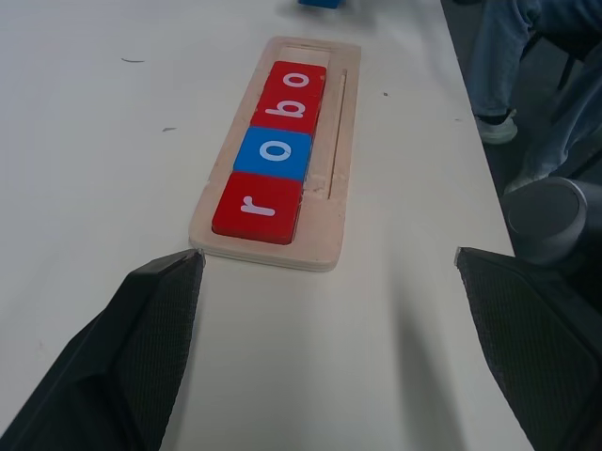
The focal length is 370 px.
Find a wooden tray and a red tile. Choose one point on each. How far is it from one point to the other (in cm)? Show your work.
Wooden tray: pixel (314, 249), depth: about 16.0 cm
Red tile: pixel (258, 209), depth: about 16.3 cm
Offset across the image: about 3.0 cm
Depth offset = 16.3 - 16.0 = 0.3 cm
Straight-line distance = sqrt(offset across the image^2 + depth offset^2) = sqrt(3.0^2 + 0.3^2) = 3.0 cm
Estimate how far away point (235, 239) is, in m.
0.16
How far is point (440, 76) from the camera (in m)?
0.25
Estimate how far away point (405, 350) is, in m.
0.14
